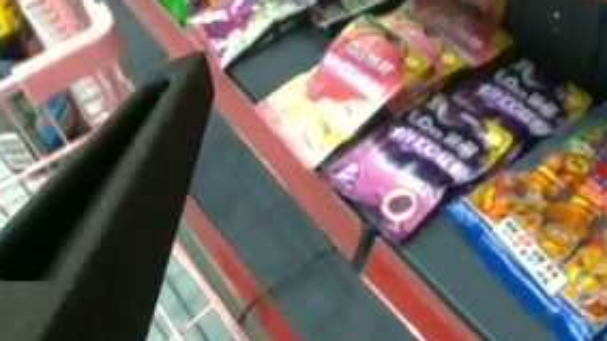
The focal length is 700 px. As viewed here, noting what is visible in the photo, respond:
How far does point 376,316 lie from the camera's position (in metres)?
1.026

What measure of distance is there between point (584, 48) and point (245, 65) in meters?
0.366

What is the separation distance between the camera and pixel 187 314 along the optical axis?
3.809 ft

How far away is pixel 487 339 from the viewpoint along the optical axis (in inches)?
21.66

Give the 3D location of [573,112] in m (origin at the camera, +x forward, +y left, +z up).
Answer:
(0.648, -0.260, 0.054)

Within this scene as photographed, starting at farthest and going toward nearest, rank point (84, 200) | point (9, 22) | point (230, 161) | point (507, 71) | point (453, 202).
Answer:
1. point (230, 161)
2. point (507, 71)
3. point (453, 202)
4. point (9, 22)
5. point (84, 200)

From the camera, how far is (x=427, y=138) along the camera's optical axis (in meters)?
0.665

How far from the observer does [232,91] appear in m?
0.781

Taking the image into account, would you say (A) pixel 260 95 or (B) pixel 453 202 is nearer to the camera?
(B) pixel 453 202

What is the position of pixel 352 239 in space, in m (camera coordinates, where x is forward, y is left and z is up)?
(0.645, -0.047, -0.061)

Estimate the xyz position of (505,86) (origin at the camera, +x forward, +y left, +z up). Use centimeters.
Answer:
(69.4, -20.5, 8.4)

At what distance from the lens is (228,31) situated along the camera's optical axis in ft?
2.669

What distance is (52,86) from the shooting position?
1.665 feet

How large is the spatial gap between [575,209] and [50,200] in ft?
1.732

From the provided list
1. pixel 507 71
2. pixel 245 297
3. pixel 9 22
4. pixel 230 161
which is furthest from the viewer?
pixel 230 161

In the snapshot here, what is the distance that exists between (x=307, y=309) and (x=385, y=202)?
475 millimetres

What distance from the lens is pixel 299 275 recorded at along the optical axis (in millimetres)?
1098

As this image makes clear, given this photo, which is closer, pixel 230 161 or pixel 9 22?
pixel 9 22

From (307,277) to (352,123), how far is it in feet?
1.481

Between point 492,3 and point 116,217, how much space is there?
74.4cm

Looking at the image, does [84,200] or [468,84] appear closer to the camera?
[84,200]

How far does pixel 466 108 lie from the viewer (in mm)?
684

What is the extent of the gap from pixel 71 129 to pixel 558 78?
0.485 m
